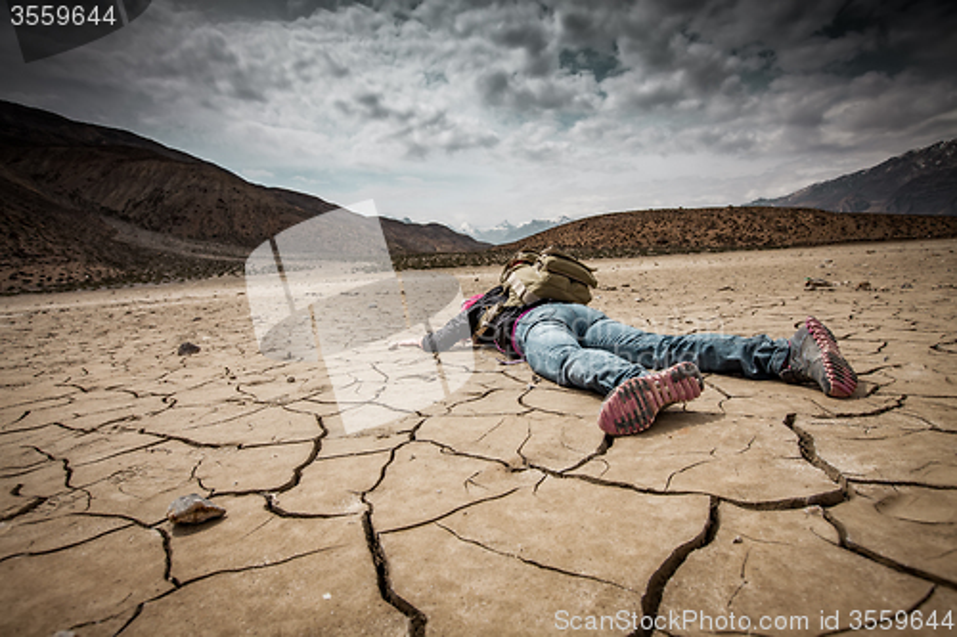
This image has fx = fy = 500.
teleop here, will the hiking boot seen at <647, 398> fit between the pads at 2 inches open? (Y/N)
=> N.
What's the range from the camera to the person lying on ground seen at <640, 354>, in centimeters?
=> 147.0 centimeters.
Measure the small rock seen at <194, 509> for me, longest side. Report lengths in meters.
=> 0.106 meters.
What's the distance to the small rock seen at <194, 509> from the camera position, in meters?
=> 0.919 meters.
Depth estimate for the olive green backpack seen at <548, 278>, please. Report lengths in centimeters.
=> 165.5 centimeters.
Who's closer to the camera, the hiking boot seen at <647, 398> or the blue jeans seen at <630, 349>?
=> The hiking boot.
